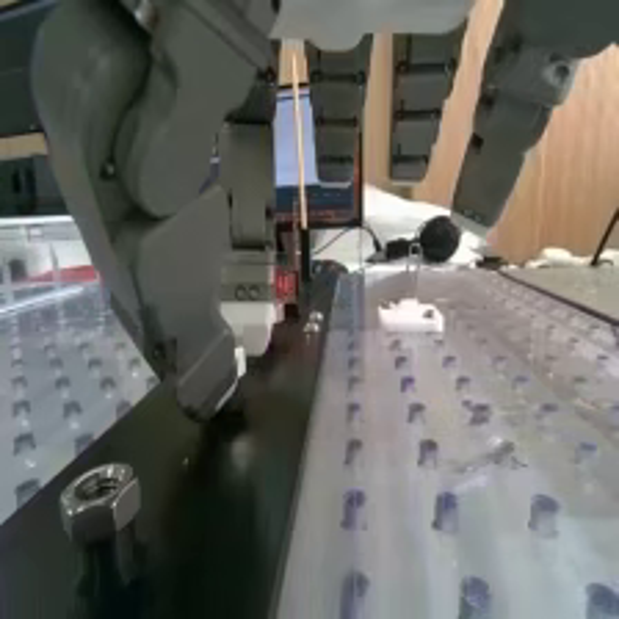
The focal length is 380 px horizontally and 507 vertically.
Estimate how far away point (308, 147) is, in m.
1.10
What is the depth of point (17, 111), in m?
1.31
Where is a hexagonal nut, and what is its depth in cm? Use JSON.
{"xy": [100, 501], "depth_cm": 7.0}
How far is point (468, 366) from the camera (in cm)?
18.4
